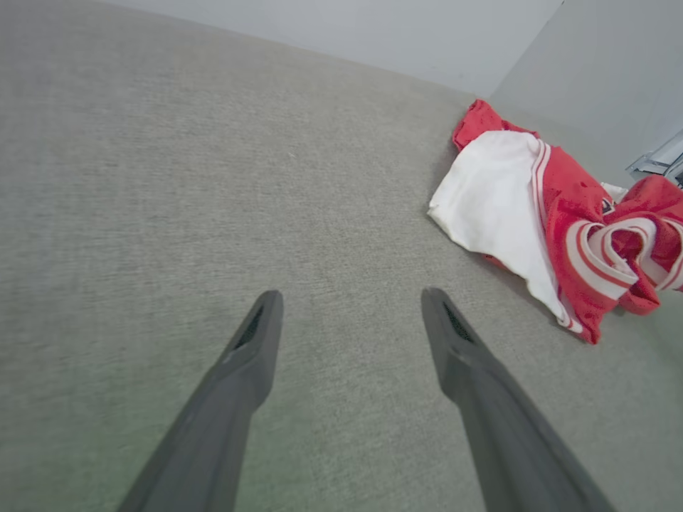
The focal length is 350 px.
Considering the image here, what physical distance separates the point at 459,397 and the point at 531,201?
0.238 metres

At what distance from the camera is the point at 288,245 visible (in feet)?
0.625

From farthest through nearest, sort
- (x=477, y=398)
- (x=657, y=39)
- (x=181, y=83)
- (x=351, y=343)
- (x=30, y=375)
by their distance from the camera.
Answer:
(x=657, y=39) → (x=181, y=83) → (x=351, y=343) → (x=30, y=375) → (x=477, y=398)

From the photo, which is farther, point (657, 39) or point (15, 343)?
point (657, 39)

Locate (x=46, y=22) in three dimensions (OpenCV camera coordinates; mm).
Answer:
(-210, -166, 239)

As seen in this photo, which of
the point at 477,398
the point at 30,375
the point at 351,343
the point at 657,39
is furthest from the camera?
the point at 657,39

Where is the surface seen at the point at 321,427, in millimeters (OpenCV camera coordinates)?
(-9, 73, 152)

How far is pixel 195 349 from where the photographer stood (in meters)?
0.148

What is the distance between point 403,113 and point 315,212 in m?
0.170

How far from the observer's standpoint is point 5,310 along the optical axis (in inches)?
5.27

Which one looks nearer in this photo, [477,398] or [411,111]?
[477,398]

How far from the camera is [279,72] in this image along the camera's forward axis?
0.292 meters

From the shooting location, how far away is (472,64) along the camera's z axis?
559 mm

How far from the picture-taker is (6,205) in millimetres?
155

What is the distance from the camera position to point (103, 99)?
21.0 cm

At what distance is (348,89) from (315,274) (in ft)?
0.677

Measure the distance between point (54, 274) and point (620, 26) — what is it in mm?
894

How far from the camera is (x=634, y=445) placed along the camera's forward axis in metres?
0.213

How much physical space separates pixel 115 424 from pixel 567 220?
30.9cm

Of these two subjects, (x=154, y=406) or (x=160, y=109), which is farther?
(x=160, y=109)

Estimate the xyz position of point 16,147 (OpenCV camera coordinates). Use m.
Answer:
(-0.163, -0.054, 0.172)

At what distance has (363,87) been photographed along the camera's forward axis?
0.325 meters

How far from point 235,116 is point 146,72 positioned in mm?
69
